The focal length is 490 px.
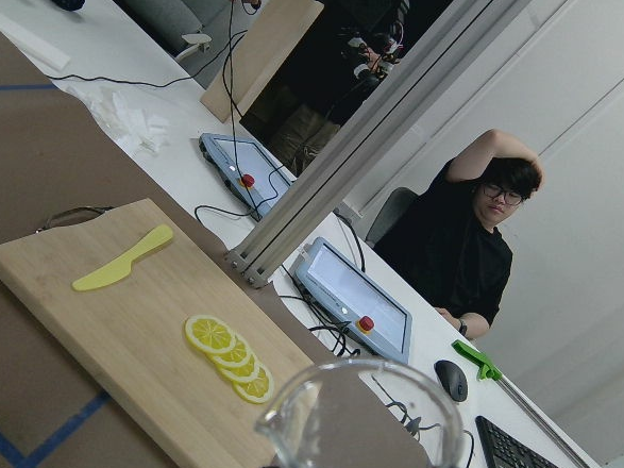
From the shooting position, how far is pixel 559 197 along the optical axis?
2.354m

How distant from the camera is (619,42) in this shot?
2.087 m

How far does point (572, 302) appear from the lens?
2487 mm

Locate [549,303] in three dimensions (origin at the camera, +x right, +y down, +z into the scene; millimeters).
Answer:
(1221, 359, 2526)

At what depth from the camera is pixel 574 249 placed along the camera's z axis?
241.0 centimetres

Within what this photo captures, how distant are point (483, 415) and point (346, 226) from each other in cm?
58.9

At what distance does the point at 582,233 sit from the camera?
2.376 metres

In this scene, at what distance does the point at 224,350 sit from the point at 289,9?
945 mm

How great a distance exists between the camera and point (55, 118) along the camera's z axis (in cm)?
67.8

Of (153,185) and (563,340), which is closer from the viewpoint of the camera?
(153,185)

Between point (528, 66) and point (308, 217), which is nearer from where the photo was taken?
point (308, 217)

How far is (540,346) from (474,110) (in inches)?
50.78

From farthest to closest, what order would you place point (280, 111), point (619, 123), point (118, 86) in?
point (619, 123), point (280, 111), point (118, 86)

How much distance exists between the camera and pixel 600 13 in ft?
6.814

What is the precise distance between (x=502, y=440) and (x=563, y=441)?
1.193 feet

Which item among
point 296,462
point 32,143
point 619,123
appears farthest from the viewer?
point 619,123

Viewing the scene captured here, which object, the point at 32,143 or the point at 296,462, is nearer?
the point at 296,462

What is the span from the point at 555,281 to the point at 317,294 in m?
1.948

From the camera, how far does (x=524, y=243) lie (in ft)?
8.101

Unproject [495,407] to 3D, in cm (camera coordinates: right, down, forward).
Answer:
(45.0, 42.6, 120.5)

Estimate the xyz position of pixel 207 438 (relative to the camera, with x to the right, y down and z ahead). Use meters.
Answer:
(-0.097, 0.191, 0.463)

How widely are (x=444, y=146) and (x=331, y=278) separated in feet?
5.248

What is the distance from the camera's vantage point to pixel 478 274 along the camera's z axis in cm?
170.3
